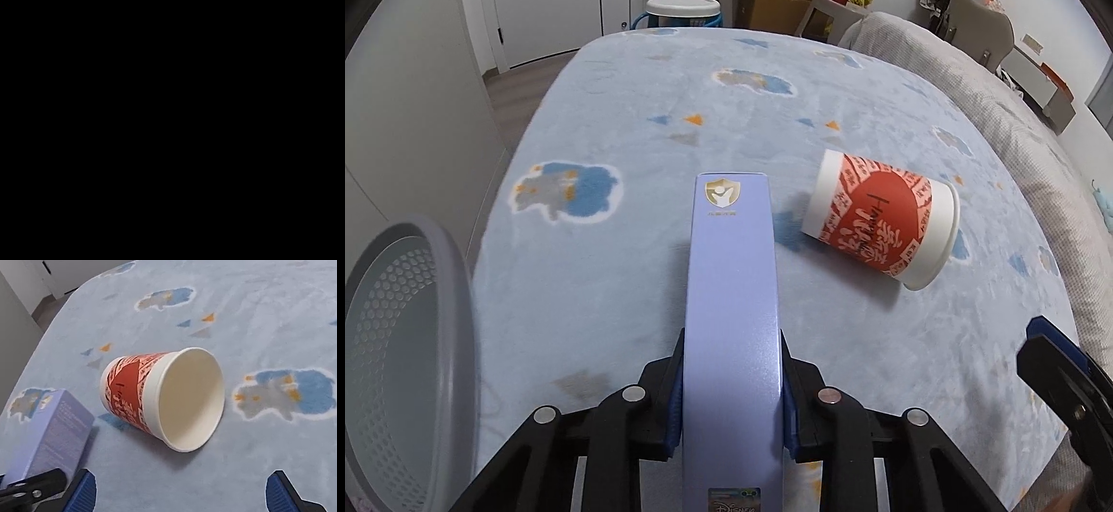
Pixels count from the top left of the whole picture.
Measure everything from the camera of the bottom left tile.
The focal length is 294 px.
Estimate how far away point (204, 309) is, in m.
0.337
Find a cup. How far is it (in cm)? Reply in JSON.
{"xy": [167, 396], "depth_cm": 18.9}
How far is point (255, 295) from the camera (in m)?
0.323
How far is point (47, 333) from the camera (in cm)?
45.8
